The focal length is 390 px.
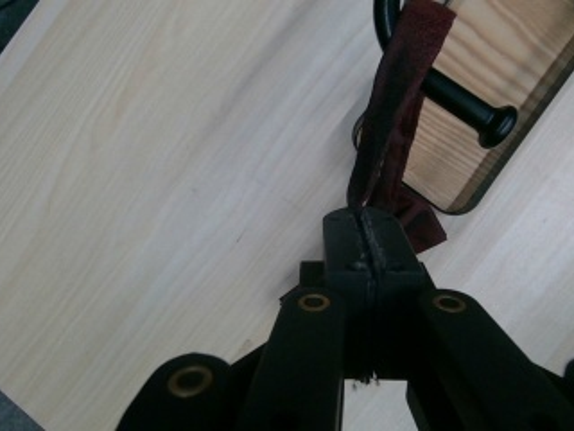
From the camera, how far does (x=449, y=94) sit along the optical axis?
91mm

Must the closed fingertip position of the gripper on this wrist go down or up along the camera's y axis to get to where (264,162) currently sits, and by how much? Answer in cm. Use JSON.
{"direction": "up", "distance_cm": 4.9}

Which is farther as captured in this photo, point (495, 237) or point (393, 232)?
point (495, 237)

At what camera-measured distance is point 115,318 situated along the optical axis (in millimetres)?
327

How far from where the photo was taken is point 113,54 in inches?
12.89

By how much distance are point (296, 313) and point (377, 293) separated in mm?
20

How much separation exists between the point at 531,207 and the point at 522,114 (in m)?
0.069

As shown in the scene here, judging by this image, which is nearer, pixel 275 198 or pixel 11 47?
pixel 275 198

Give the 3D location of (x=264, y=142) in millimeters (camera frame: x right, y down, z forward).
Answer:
(-17, -56, 306)

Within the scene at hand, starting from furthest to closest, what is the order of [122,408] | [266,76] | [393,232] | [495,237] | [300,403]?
[122,408], [266,76], [495,237], [393,232], [300,403]

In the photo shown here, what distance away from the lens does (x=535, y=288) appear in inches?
10.66

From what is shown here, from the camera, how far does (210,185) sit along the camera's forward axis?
12.33 inches

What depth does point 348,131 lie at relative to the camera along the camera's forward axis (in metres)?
0.294

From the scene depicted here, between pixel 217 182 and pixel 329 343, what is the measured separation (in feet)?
0.856

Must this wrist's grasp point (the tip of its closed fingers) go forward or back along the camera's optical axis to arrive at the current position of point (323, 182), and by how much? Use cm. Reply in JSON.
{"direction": "forward", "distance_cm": 18.6}

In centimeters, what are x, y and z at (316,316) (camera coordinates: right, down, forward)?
(0.5, 1.8, 7.0)

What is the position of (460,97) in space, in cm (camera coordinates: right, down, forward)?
(4.8, -3.2, 10.3)

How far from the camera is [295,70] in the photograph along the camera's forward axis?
0.301 meters

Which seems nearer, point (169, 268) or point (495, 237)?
point (495, 237)

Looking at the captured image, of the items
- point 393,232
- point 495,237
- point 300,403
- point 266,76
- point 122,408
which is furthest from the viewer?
point 122,408

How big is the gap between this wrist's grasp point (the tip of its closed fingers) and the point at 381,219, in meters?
0.013

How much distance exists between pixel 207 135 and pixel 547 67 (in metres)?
0.259

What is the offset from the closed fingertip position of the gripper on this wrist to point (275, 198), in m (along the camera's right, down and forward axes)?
(-0.029, -0.021, 0.192)

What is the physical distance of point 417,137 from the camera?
0.279 m

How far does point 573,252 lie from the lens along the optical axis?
266 mm

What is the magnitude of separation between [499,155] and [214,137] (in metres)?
0.216

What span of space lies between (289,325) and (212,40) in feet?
0.973
